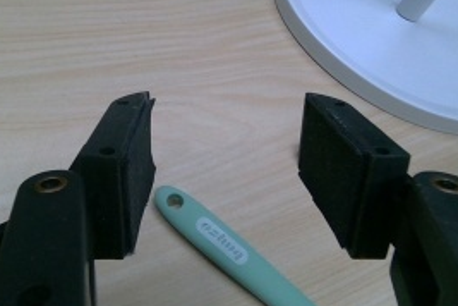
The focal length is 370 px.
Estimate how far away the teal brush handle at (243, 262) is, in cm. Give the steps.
True size ≈ 1.4 cm
Opposite edges: (231, 277), (255, 250)
Apparent size = √((255 - 231)² + (277 - 250)²) = 36 px
Depth = focal length · true size / apparent size = 370 · 1.4 / 36 = 14.4 cm
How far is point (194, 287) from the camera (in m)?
0.144
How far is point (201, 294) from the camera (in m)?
0.144
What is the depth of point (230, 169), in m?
0.179
